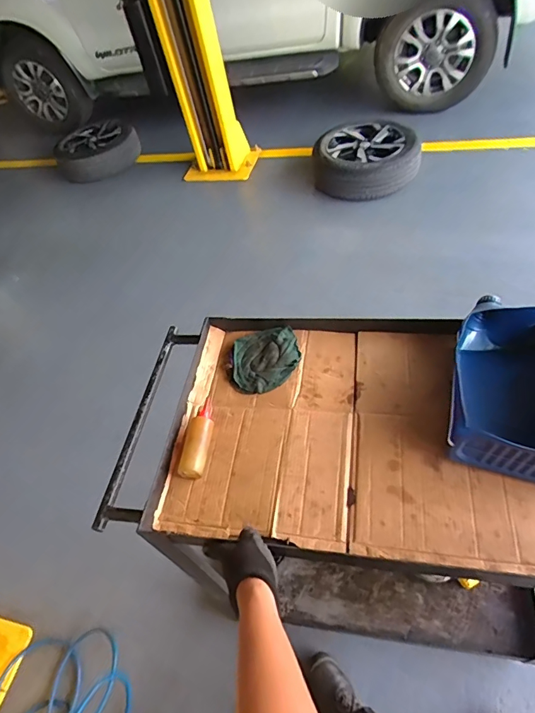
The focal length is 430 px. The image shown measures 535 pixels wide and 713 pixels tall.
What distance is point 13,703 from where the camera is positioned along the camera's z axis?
1.294 m

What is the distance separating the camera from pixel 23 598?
1496mm

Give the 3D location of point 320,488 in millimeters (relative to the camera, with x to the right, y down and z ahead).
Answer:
(87, 216, 708)

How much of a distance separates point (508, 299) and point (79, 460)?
6.999 ft

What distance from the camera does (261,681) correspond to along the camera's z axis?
407 mm

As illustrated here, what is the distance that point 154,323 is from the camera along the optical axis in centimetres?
250.5

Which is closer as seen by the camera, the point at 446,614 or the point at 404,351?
the point at 404,351

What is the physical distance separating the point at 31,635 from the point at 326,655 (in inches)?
37.94

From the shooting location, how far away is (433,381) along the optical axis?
79.3 centimetres

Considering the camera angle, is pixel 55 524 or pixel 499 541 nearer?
pixel 499 541

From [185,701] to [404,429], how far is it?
1088 millimetres

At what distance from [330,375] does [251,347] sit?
6.94 inches

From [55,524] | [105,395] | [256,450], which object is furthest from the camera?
[105,395]

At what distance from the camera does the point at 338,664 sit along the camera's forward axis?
118.8 cm

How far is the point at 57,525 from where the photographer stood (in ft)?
5.354

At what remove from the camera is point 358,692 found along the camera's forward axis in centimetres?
113.8

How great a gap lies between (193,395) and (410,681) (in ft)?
3.291

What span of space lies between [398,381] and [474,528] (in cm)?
27.8

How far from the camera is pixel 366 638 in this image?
122.9cm

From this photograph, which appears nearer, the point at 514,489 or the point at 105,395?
the point at 514,489

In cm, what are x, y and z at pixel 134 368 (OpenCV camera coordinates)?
(-67.0, 6.2, 219.3)

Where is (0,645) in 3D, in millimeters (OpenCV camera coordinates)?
(-865, 934, 1406)

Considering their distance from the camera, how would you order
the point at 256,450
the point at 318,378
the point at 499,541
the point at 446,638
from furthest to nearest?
the point at 446,638, the point at 318,378, the point at 256,450, the point at 499,541
